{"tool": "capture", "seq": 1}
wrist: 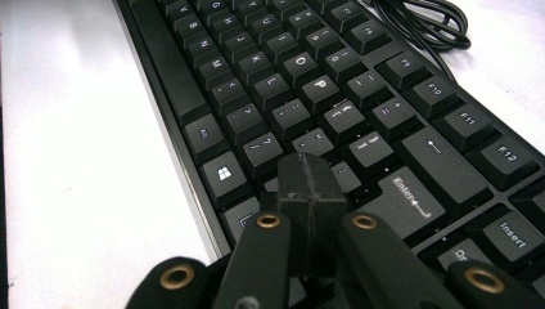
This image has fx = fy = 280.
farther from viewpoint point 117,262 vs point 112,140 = point 112,140
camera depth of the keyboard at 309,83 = 0.13 m
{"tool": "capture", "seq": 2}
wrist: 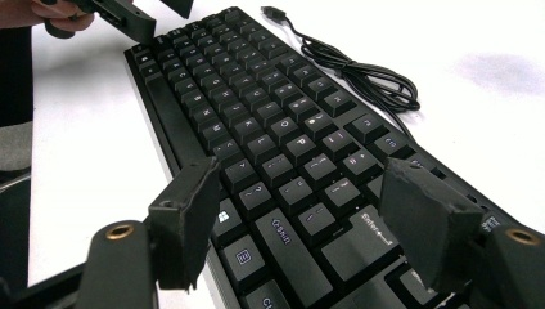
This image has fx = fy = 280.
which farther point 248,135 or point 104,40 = point 104,40
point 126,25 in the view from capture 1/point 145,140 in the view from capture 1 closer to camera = point 145,140 in the view from capture 1
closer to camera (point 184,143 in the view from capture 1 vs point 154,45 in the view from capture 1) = point 184,143 in the view from capture 1
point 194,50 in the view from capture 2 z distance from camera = 0.25 m
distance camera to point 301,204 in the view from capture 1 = 0.07 m
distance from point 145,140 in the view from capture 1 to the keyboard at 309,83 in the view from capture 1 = 0.09 m
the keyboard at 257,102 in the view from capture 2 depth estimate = 0.19 m
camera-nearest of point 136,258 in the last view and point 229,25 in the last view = point 136,258 in the last view
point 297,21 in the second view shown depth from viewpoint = 0.31 m
